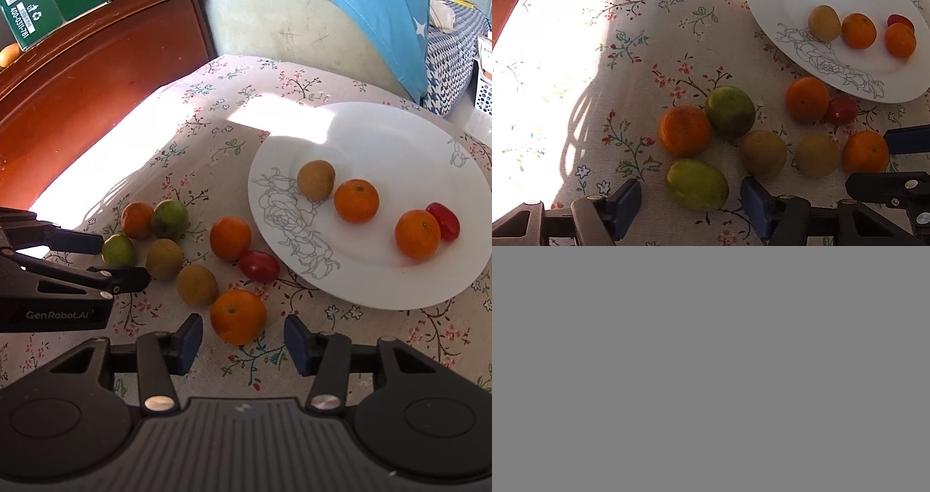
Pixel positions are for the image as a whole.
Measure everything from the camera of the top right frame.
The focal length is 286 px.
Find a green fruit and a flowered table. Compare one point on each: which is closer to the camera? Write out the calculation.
Green fruit: at (696, 184), depth ≈ 14.8 cm
Flowered table: at (616, 5), depth ≈ 24.0 cm
Compare the depths: 14.8 < 24.0
Closer: green fruit
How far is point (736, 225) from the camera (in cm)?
15.6
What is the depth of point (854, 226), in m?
0.07
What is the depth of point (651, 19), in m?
0.23
